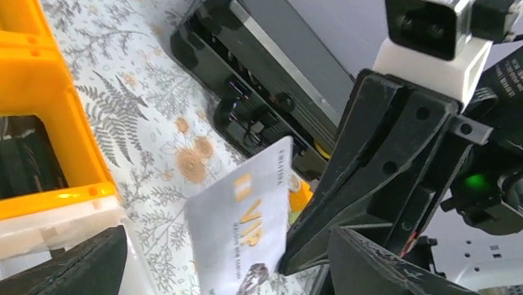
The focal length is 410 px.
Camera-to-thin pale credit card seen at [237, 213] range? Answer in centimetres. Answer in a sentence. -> The thin pale credit card seen at [237, 213] appears at a camera distance of 16.2 centimeters.
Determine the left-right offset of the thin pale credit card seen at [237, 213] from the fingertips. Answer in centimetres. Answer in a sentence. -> Measured sideways from the fingers, the position of the thin pale credit card seen at [237, 213] is 0.3 centimeters to the right.
